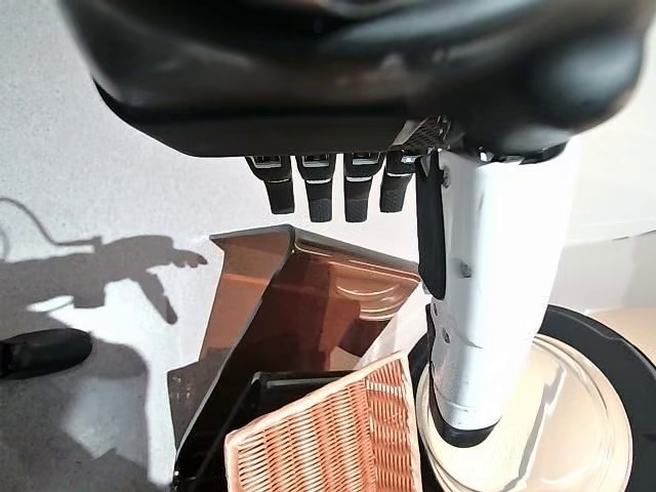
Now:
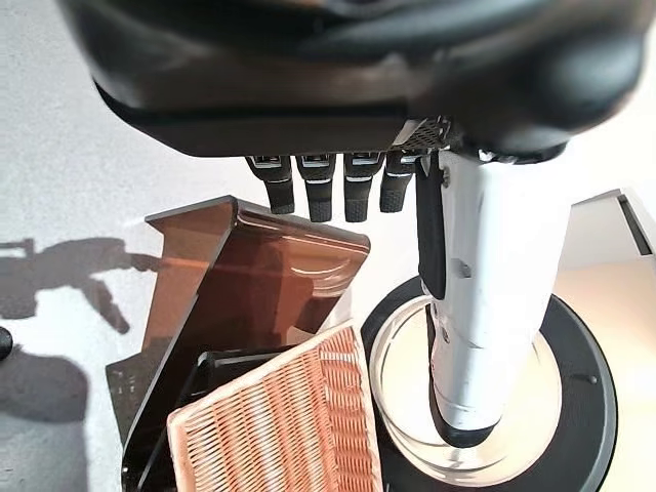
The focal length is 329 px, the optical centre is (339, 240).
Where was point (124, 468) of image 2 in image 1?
[176, 471]
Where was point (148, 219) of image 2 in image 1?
[212, 238]
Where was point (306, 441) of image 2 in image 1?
[349, 471]
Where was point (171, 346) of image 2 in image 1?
[226, 361]
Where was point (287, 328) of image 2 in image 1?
[332, 347]
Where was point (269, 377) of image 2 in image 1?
[316, 406]
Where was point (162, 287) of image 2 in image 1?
[220, 300]
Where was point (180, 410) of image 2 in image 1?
[235, 432]
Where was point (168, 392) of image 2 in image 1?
[221, 398]
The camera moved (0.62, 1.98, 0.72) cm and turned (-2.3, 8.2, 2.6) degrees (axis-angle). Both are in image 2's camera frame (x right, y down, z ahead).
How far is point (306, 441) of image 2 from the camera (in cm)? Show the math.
In image 1: (349, 471)
Lens distortion: small
With the camera's turn undone = (349, 471) rotated by (2.3, -8.2, -2.6) degrees = (312, 453)
Shift in y = 453 - 441 = 12 px
Pixels from centre = 453 - 240 = 213 px
Depth = (focal length * move down - pixels from centre * move ahead) / shift = (329 * 1.98 - 213 * 0.72) / 12 = (651.42 - 153.36) / 12 = 498.06 / 12 = 41.5 cm
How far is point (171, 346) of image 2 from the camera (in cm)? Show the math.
In image 1: (226, 361)
Lens distortion: small
With the camera's turn undone = (226, 361) rotated by (2.3, -8.2, -2.6) degrees = (178, 359)
Shift in y = 359 - 346 = 13 px
Pixels from centre = 359 - 240 = 119 px
Depth = (focal length * move down - pixels from centre * move ahead) / shift = (329 * 1.98 - 119 * 0.72) / 13 = (651.42 - 85.68) / 13 = 565.74 / 13 = 43.5 cm
